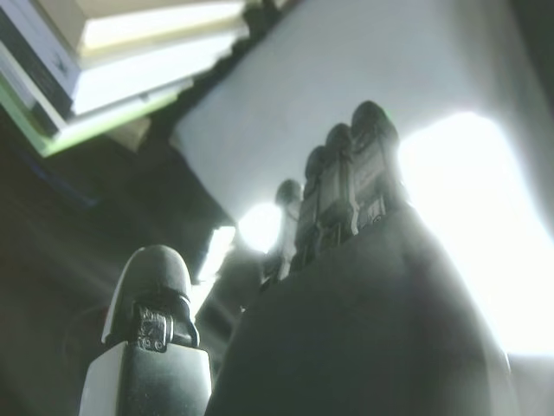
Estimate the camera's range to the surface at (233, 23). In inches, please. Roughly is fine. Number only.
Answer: 9
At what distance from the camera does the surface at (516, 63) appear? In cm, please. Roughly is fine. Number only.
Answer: 30
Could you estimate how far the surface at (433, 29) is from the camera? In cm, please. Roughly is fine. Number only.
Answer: 26
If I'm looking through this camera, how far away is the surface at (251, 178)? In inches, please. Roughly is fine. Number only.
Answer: 19
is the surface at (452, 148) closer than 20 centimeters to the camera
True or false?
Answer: False.
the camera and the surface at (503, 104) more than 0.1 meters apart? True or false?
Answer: True.
